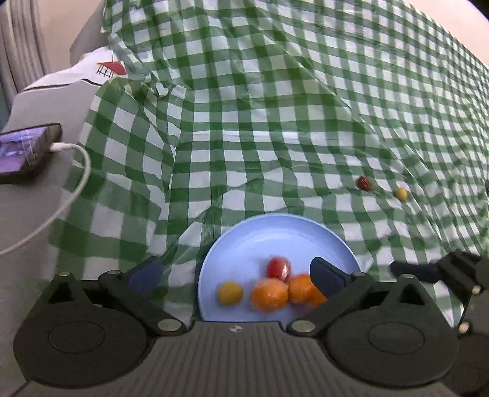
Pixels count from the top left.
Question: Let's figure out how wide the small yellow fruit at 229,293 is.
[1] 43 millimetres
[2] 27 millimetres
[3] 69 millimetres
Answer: 2

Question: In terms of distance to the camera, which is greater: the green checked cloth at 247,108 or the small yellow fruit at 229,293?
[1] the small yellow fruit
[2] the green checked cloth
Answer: 2

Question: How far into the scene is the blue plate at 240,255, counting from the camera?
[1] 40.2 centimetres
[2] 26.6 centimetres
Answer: 2

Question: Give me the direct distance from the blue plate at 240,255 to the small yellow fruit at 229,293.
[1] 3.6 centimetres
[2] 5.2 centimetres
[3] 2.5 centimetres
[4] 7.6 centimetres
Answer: 2

